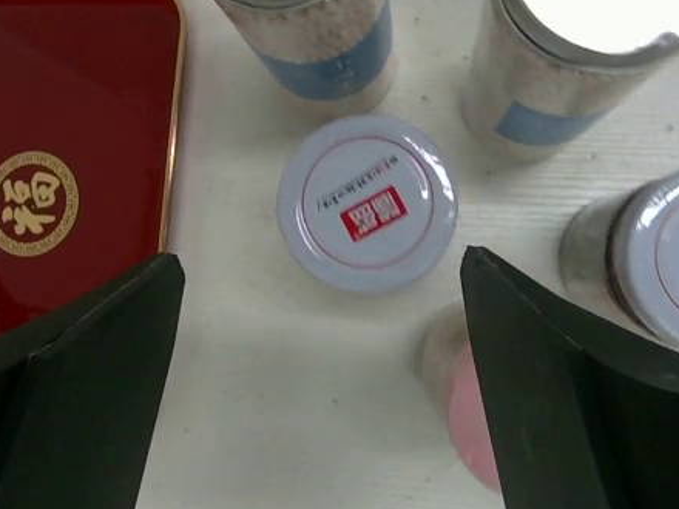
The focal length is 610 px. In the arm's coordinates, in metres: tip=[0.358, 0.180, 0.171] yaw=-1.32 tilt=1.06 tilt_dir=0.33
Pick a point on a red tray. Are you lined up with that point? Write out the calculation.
Red tray: pixel (20, 176)
Where the gripper would land, going straight down: (349, 273)
Offset right in the picture ~ -0.189 m
Offset up in the picture ~ 0.058 m
Picture right, in the arm's axes = (cos(yaw), sin(yaw)) = (cos(-1.32), sin(-1.32)) = (0.248, -0.969)
Picture up, in the arm's axes = (-sin(yaw), cos(yaw)) = (0.969, 0.248)
Move = offset right * picture right + offset up * picture up = -0.189 * (0.248, -0.969) + 0.058 * (0.969, 0.248) = (0.009, 0.198) m
Target = tip + move = (0.358, 0.180) + (0.009, 0.198) = (0.367, 0.378) m
Distance to move = sqrt(0.009**2 + 0.198**2) = 0.198 m
Lined up (within 0.02 m)? 0.198 >= 0.02, so no
